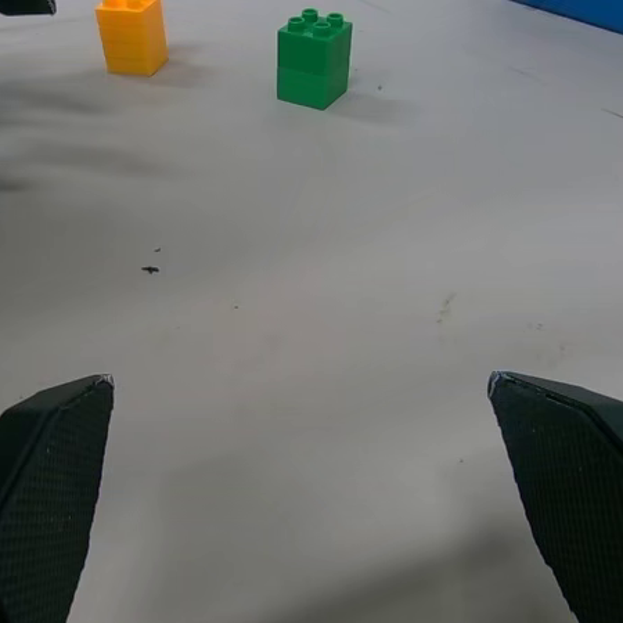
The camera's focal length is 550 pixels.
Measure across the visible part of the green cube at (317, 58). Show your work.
Physical size: about 4.1 cm
Edges: (278, 55), (350, 61)
Size in pixels = sqrt((350 - 278)^2 + (61 - 55)^2) = 72 px
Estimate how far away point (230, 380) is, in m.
0.162
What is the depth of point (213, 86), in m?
0.317
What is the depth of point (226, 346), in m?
0.172
